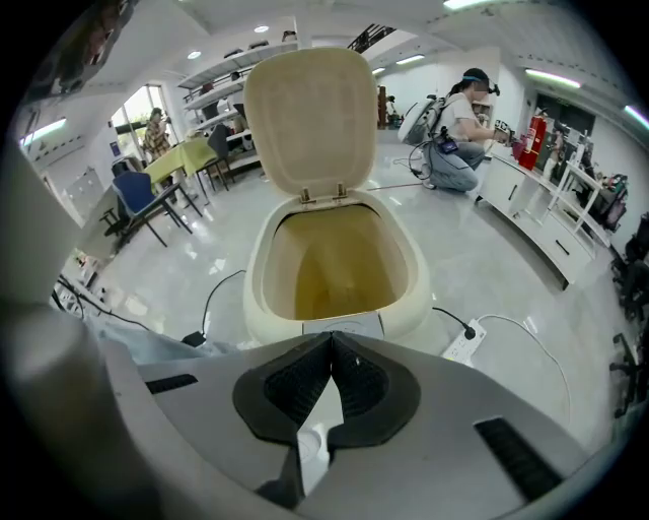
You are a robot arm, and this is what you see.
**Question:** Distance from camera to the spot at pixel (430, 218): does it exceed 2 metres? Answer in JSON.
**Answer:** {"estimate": false}

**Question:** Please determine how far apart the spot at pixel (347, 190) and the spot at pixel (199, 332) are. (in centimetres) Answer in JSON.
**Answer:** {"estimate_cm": 77.3}

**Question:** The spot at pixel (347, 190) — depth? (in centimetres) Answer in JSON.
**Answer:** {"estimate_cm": 27.9}

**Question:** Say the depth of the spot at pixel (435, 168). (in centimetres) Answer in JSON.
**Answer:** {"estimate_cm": 94.4}

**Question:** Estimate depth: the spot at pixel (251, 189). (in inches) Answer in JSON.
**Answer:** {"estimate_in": 59.9}

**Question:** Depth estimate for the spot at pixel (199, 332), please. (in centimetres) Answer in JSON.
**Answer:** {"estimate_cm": 49.9}

